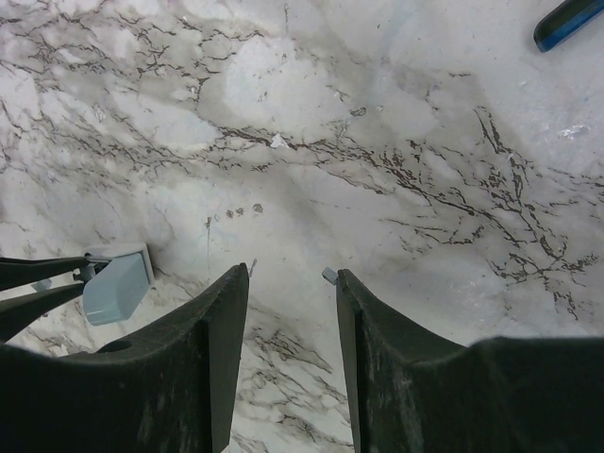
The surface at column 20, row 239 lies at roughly 11.4 in from the camera.
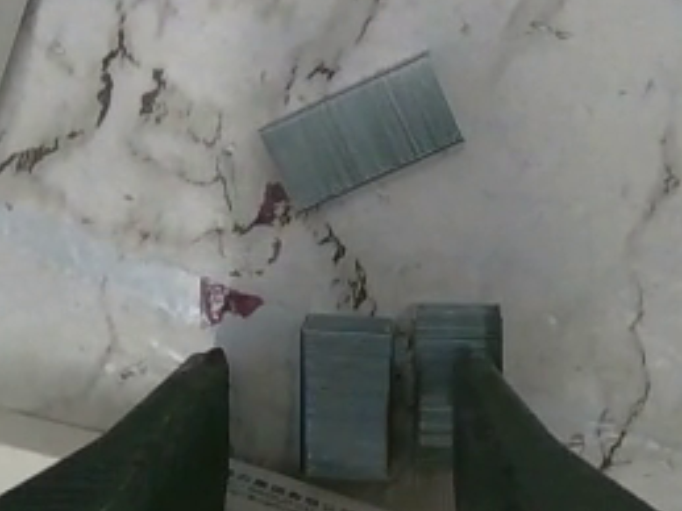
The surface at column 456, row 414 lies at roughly 5.4 in from the camera.
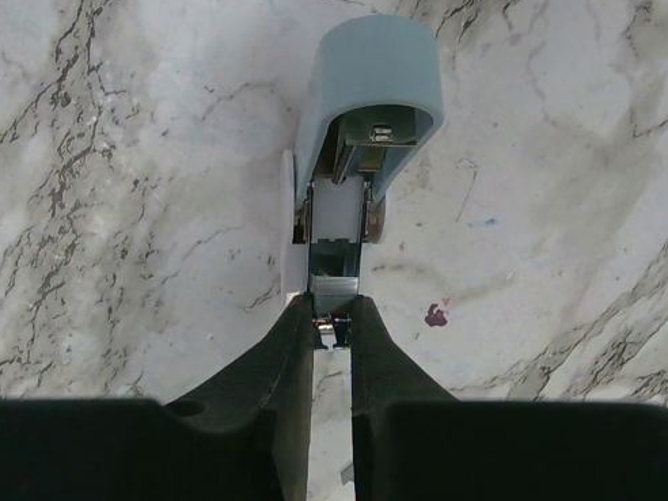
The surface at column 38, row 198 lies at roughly 5.9 in from the camera.
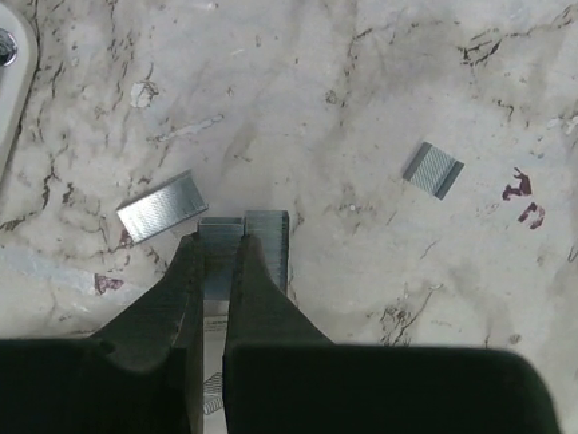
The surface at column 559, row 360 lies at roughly 7.7 in from the camera.
